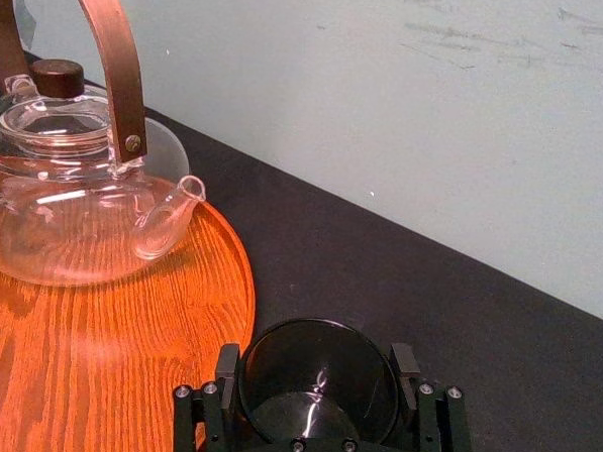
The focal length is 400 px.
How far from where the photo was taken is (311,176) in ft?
1.37

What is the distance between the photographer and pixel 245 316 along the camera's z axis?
247 mm

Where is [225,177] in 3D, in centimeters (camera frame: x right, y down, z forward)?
(-7.6, -4.9, 40.2)

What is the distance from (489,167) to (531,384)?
15.9 cm

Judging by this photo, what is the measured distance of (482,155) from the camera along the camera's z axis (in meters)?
0.31

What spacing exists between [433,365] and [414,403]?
0.320ft

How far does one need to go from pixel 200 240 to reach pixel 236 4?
0.24 metres

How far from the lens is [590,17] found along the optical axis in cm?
24.3

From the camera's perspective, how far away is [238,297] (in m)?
0.26

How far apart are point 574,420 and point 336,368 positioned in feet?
0.49

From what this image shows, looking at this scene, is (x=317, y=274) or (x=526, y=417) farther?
(x=317, y=274)

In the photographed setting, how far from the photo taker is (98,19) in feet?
0.60

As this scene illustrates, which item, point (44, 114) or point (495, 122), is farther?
point (495, 122)

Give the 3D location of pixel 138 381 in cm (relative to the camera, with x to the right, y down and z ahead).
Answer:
(-8.4, 8.1, 20.2)

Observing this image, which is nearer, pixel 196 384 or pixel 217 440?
pixel 217 440

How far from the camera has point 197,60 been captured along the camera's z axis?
44.8 centimetres

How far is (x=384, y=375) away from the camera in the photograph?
0.17 m

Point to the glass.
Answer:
[319, 384]
